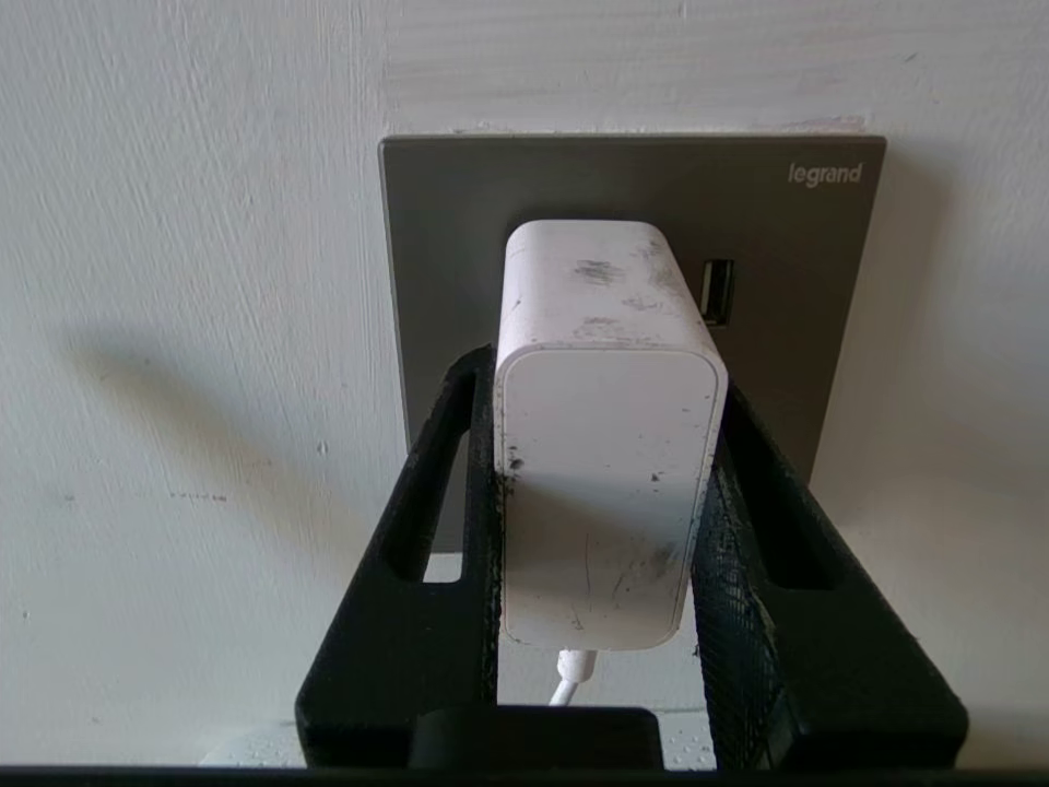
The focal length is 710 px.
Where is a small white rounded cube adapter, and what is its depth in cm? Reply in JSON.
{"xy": [608, 437], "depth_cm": 9.6}
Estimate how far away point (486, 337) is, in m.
0.136
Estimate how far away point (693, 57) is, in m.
0.124
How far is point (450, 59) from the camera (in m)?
0.125
